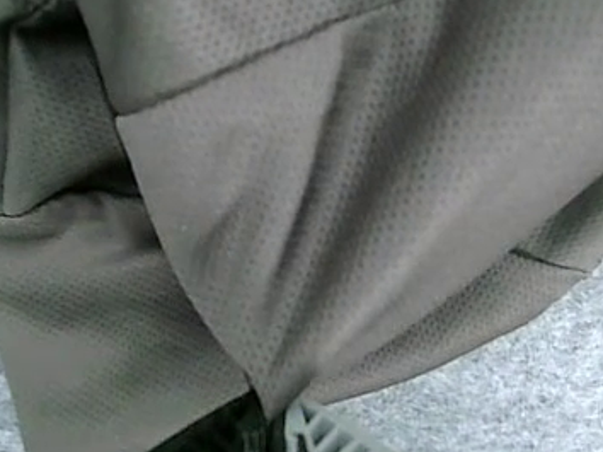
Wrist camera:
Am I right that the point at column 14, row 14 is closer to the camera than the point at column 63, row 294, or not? Yes
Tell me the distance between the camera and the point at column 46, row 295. 16.3 cm
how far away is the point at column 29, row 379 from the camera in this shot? 16.8 cm
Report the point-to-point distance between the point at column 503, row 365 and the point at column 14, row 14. 14.3 cm
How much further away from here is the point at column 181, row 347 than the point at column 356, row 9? 3.7 cm
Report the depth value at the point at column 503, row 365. 20.4 cm
